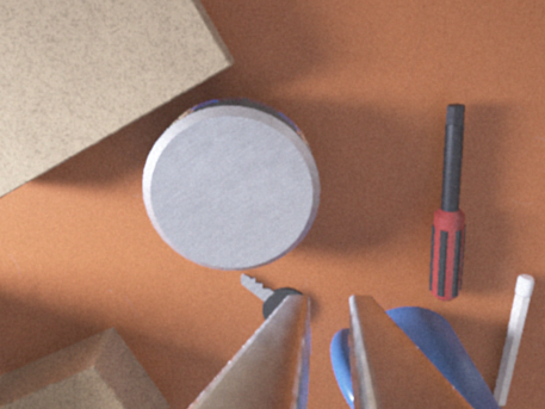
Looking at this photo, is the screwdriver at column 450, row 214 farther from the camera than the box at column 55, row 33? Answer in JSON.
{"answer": true}
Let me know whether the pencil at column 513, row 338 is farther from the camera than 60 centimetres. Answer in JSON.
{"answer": false}
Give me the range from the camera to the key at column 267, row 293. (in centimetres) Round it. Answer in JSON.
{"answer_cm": 29}
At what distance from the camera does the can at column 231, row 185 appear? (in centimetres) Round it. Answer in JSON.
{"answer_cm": 23}
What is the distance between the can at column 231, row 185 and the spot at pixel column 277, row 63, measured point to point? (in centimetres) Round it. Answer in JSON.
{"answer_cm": 7}
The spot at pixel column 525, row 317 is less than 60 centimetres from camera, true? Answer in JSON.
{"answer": true}
